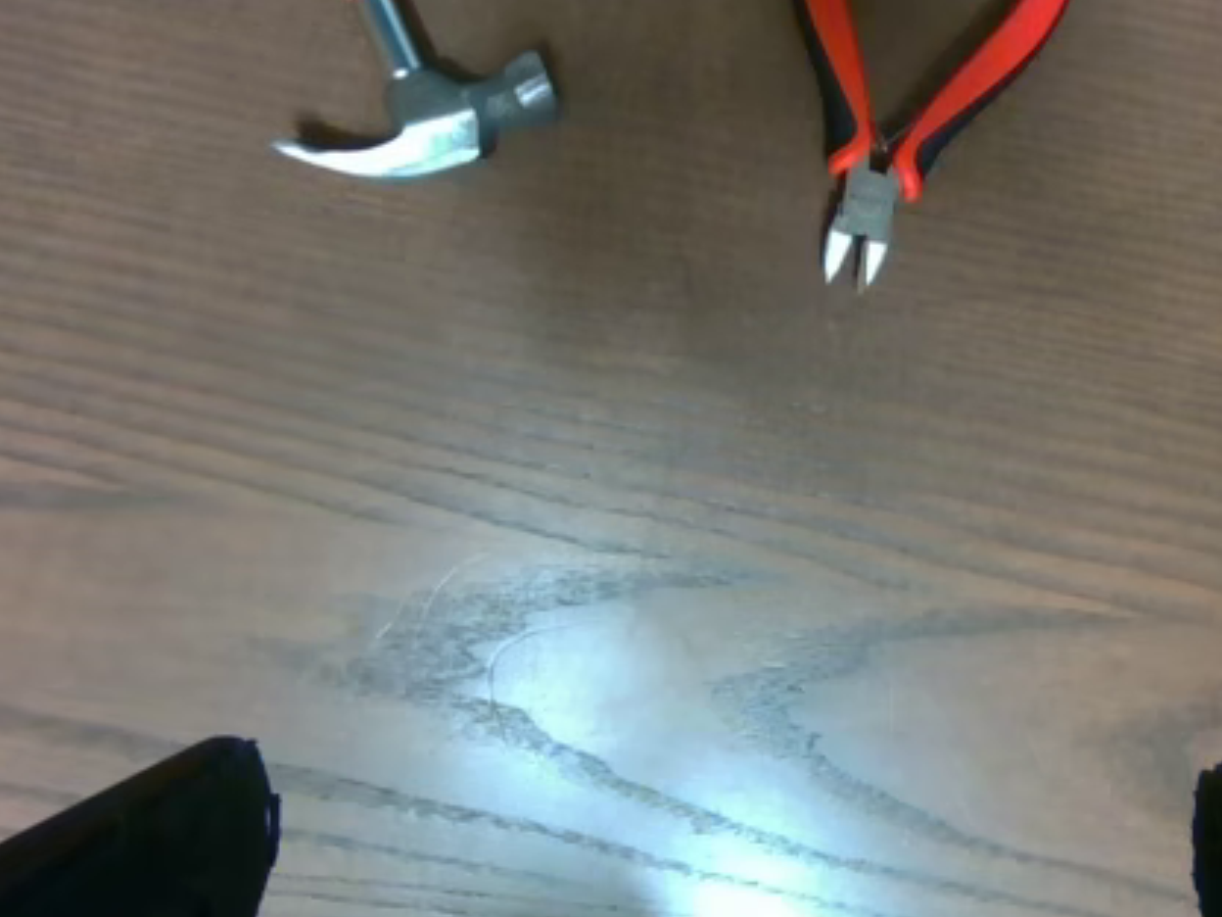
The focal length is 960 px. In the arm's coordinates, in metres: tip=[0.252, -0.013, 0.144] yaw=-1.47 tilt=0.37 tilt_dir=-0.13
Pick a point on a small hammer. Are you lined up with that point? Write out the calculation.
Small hammer: pixel (450, 113)
Where the gripper would land: (687, 532)
Gap right in the image ≈ -0.056 m
Gap up in the image ≈ 0.101 m
Image right, in the arm's axes = (cos(yaw), sin(yaw)) = (cos(-1.47), sin(-1.47)) = (0.101, -0.995)
Image up, in the arm's axes = (-sin(yaw), cos(yaw)) = (0.995, 0.101)
Move = gap right × image right + gap up × image up = -0.056 × (0.101, -0.995) + 0.101 × (0.995, 0.101) = (0.095, 0.066) m
Goal = tip + move = (0.252, -0.013) + (0.095, 0.066) = (0.347, 0.053) m
Distance to move = √(0.095² + 0.066²) = 0.116 m
Lined up (within 0.02 m)? 0.116 ≥ 0.02, so no
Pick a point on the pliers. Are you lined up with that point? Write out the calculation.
Pliers: pixel (882, 166)
Where the gripper would land: (687, 532)
Gap right in the image ≈ 0.048 m
Gap up in the image ≈ 0.093 m
Image right, in the arm's axes = (cos(yaw), sin(yaw)) = (cos(-1.47), sin(-1.47)) = (0.101, -0.995)
Image up, in the arm's axes = (-sin(yaw), cos(yaw)) = (0.995, 0.101)
Move = gap right × image right + gap up × image up = 0.048 × (0.101, -0.995) + 0.093 × (0.995, 0.101) = (0.097, -0.038) m
Goal = tip + move = (0.252, -0.013) + (0.097, -0.038) = (0.349, -0.051) m
Distance to move = √(0.097² + (-0.038)²) = 0.104 m
Lined up (within 0.02 m)? 0.104 ≥ 0.02, so no
